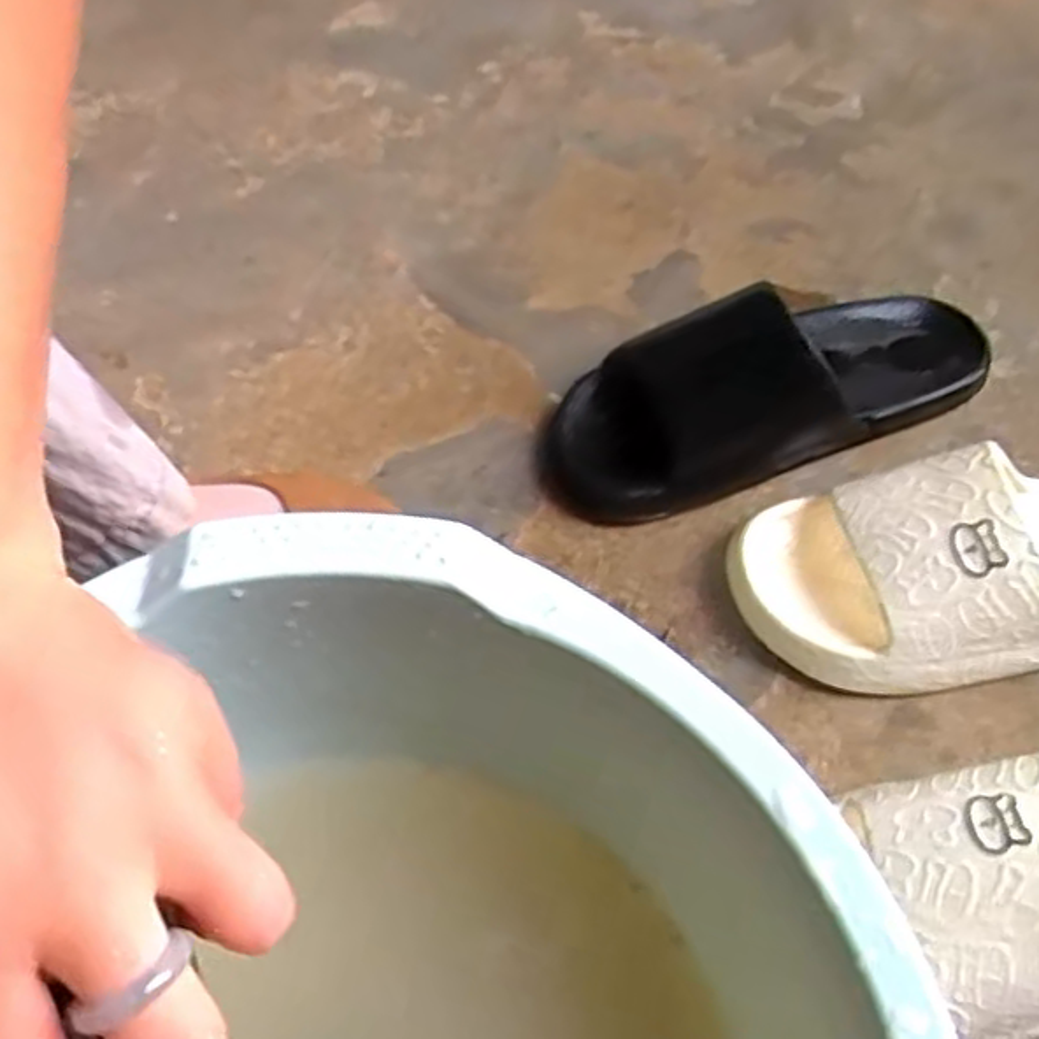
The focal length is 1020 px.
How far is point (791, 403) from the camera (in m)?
0.525
